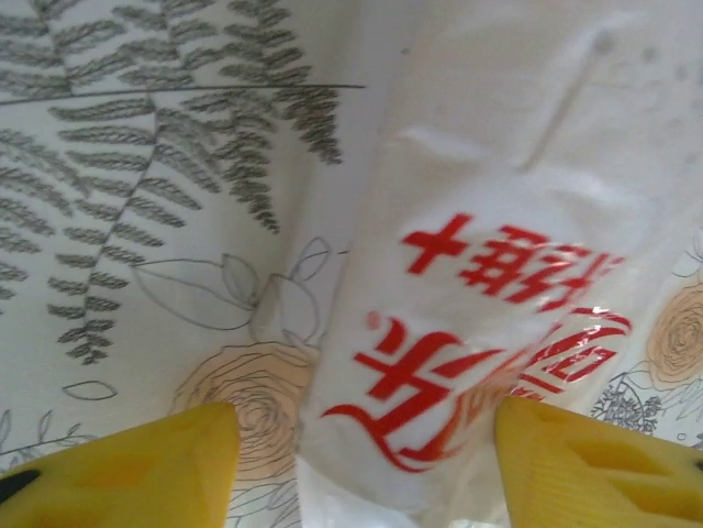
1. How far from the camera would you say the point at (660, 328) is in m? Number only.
0.142
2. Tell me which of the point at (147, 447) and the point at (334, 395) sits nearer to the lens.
point at (147, 447)
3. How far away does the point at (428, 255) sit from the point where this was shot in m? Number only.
0.089
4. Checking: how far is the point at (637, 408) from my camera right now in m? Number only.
0.151
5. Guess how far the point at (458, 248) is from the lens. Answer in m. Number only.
0.089
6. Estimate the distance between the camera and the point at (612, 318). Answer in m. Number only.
0.125
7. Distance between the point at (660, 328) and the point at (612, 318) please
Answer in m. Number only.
0.032
